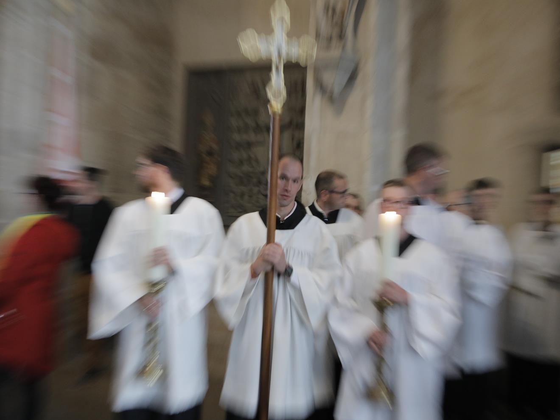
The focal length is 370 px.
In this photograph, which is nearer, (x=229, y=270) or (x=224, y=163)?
(x=229, y=270)

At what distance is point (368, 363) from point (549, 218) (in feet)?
6.74

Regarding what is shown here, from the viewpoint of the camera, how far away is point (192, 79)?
6.90 meters

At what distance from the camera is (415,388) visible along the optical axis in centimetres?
181

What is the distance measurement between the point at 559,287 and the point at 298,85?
4.72 meters

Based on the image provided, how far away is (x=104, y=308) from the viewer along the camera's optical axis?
2.01 meters

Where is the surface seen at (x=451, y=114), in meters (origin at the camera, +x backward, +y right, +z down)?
(-4.26, 1.99, -1.11)

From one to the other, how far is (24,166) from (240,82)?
375 cm

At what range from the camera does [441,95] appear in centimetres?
430

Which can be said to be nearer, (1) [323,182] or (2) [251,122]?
(1) [323,182]

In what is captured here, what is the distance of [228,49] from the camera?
263 inches

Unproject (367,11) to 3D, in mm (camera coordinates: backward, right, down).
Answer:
(-3952, 940, -2136)

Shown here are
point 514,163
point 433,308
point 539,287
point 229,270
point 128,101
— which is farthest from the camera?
point 128,101

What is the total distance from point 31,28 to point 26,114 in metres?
0.99

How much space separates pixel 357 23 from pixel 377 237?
10.2 feet

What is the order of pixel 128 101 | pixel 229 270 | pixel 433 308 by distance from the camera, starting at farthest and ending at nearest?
pixel 128 101 > pixel 229 270 > pixel 433 308

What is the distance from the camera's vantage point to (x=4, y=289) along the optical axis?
2.07 m

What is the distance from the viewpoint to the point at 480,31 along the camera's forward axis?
13.6 ft

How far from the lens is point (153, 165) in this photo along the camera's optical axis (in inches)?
81.8

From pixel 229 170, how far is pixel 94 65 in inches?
101

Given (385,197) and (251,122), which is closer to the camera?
(385,197)

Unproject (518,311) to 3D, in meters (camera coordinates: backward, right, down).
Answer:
(-2.82, 1.84, 0.78)

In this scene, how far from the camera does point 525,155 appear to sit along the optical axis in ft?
13.1
